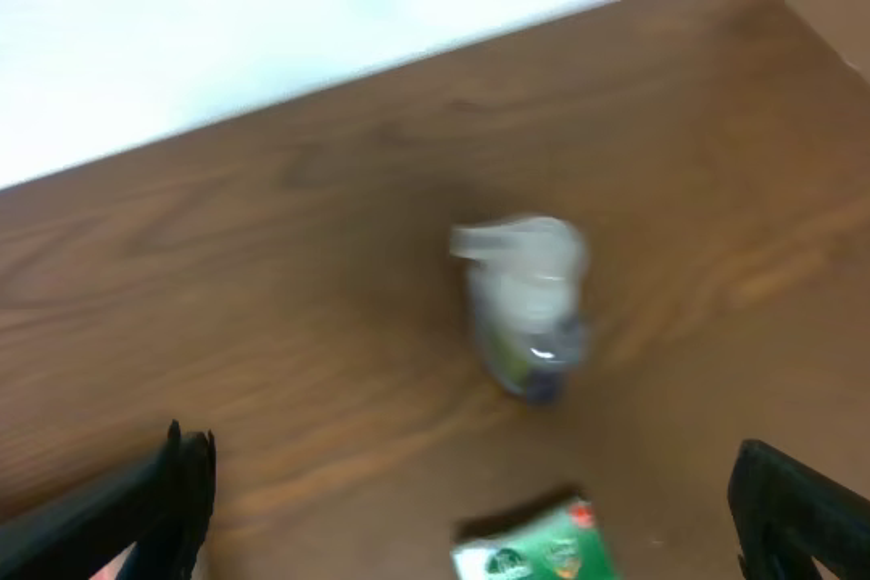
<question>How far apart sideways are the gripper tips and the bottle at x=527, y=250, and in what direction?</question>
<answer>right 2.5 centimetres</answer>
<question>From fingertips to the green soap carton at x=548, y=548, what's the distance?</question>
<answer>25.1 centimetres</answer>
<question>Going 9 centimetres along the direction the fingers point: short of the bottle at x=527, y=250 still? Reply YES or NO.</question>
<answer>YES</answer>
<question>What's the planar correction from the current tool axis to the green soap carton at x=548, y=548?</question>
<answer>right 4.6 centimetres, down 19.9 centimetres</answer>
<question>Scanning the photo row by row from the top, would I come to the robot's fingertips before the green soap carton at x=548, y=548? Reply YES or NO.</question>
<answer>YES</answer>
